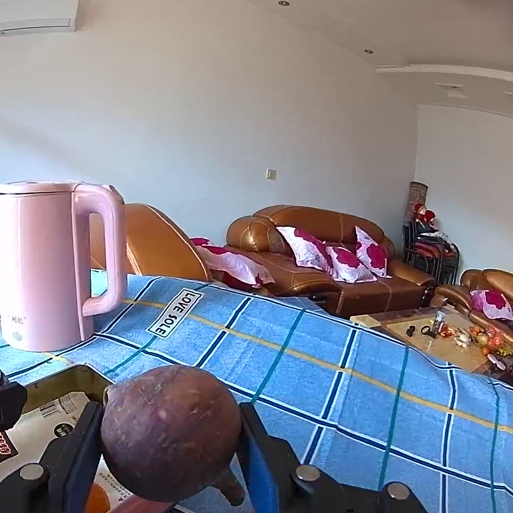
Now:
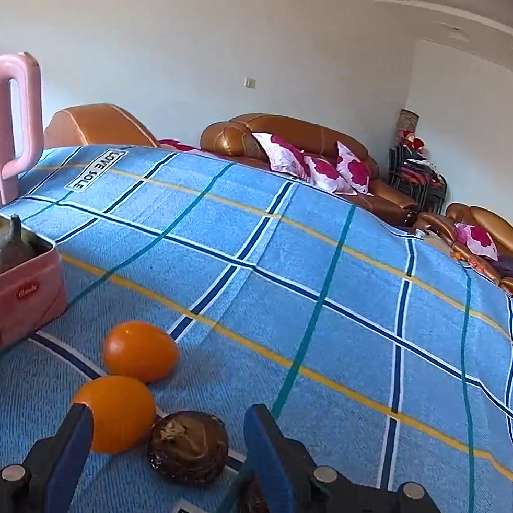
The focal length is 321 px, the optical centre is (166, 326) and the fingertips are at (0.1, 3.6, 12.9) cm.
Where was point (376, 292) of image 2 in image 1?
[426, 431]
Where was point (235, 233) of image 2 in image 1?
[316, 391]
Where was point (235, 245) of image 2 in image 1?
[318, 404]
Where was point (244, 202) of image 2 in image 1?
[319, 357]
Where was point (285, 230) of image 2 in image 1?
[356, 384]
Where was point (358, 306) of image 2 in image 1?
[414, 447]
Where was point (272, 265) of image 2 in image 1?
[349, 422]
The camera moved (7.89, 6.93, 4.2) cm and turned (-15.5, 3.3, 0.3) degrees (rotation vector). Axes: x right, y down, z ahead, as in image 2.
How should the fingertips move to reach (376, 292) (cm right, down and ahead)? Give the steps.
Same point in image 1: (426, 431)
Lens distortion: too large to triangulate
Depth ≈ 24.2 cm
Right of the camera ≈ 18.7 cm
Down from the camera ≈ -3.0 cm
From the fingertips = (right, down, depth) − fingertips = (18.7, -3.0, 24.2) − (0.1, 3.6, 12.9) = (18.6, -6.6, 11.3) cm
Would the fingertips close on that exact spot? no
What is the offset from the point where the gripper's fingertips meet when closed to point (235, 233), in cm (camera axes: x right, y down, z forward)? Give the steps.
Same point in image 1: (316, 391)
Lens distortion: too large to triangulate
Depth ≈ 29.0 cm
Right of the camera ≈ 6.5 cm
Down from the camera ≈ -8.8 cm
From the fingertips = (right, down, depth) − fingertips = (6.5, -8.8, 29.0) − (0.1, 3.6, 12.9) = (6.4, -12.4, 16.1) cm
Would the fingertips close on that exact spot? no
